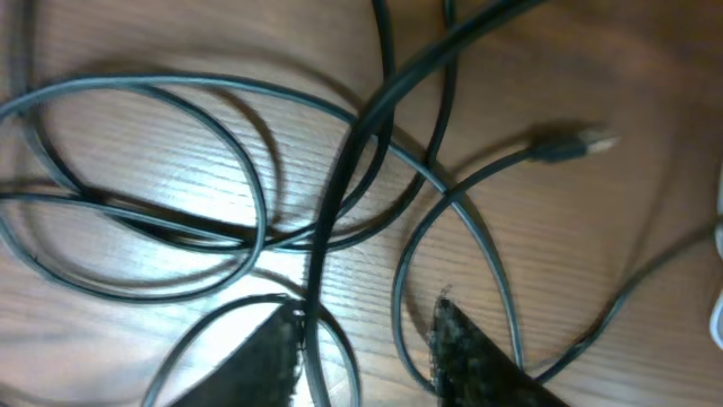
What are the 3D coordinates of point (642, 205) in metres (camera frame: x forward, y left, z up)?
(0.173, -0.135, -0.002)

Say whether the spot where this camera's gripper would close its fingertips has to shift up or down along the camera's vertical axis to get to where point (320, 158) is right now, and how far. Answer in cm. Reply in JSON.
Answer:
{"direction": "up", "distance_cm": 5.4}

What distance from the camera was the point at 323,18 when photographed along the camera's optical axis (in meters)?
0.144

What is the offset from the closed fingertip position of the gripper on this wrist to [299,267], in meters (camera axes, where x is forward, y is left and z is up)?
(0.080, 0.028, 0.004)

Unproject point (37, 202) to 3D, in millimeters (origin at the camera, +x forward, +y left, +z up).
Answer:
(160, 142, 0)

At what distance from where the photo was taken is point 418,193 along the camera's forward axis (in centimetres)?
16.7

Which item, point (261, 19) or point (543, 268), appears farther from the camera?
point (543, 268)

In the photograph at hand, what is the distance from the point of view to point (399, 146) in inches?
6.29

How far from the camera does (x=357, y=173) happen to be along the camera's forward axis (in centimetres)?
16.3

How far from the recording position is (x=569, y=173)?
0.167m

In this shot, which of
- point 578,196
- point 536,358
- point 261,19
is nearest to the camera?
point 261,19

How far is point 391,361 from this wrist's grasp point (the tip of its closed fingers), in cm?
11.1

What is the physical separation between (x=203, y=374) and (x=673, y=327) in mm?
251

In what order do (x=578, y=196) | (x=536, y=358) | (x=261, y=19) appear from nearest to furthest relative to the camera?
1. (x=261, y=19)
2. (x=578, y=196)
3. (x=536, y=358)

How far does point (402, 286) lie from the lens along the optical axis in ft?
0.590

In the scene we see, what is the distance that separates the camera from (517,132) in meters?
0.161

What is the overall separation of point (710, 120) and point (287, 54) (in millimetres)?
188

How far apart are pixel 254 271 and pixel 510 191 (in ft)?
0.411

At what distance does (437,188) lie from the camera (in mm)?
165

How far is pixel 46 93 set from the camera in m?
0.147

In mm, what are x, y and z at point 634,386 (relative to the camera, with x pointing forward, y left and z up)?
(205, -156, -104)

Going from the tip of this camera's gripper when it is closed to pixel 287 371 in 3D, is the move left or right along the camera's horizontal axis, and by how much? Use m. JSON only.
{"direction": "left", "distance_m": 0.017}

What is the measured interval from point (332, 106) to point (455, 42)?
2.22 inches

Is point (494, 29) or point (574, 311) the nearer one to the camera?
point (494, 29)

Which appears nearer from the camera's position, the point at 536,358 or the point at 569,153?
the point at 569,153

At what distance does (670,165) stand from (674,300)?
0.074 meters

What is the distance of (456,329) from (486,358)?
14 millimetres
